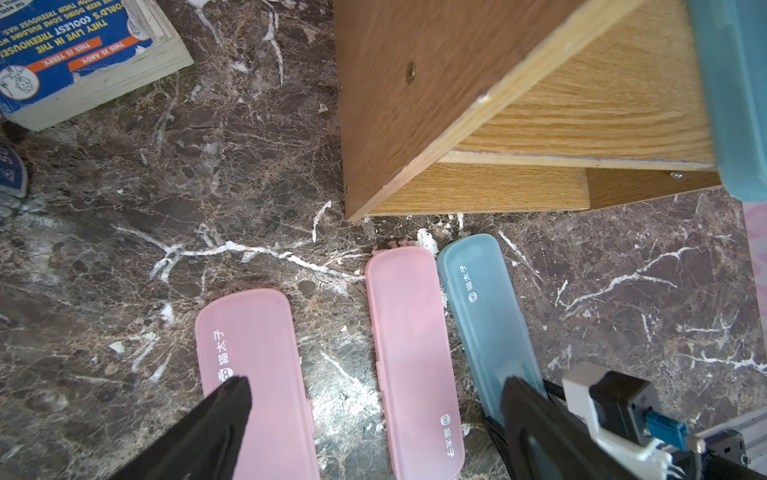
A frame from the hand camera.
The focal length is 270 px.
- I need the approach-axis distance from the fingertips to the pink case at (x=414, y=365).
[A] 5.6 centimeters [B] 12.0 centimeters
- [B]
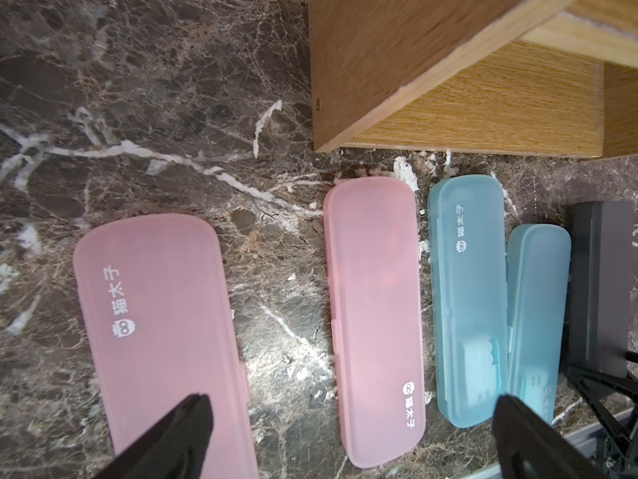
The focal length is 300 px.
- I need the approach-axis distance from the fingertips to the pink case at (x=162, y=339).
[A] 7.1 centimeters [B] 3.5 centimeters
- [A]
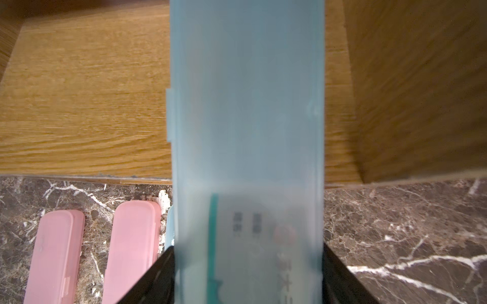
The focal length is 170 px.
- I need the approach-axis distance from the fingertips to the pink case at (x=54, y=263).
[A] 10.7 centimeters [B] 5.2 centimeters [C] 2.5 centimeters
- [A]
